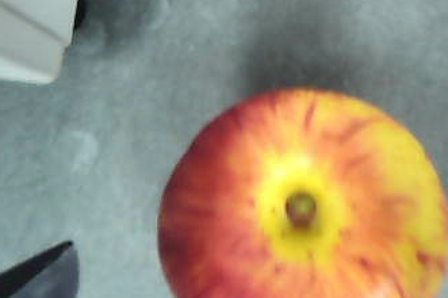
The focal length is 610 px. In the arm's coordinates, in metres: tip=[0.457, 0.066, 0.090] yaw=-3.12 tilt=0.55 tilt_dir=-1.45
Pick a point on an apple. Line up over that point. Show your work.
Apple: at (303, 228)
Where the gripper would land: (297, 257)
Offset right in the image ≈ 0.001 m
Offset up in the image ≈ 0.007 m
Image right, in the arm's axes = (cos(yaw), sin(yaw)) = (cos(-3.12), sin(-3.12)) = (-1.000, -0.022)
Image up, in the arm's axes = (-sin(yaw), cos(yaw)) = (0.022, -1.000)
Move = offset right × image right + offset up × image up = 0.001 × (-1.000, -0.022) + 0.007 × (0.022, -1.000) = (-0.001, -0.007) m
Goal = tip + move = (0.457, 0.066) + (-0.001, -0.007) = (0.456, 0.059) m
Distance to move = √((-0.001)² + (-0.007)²) = 0.007 m
Lined up before moving (within 0.02 m)? 0.007 < 0.02, so yes
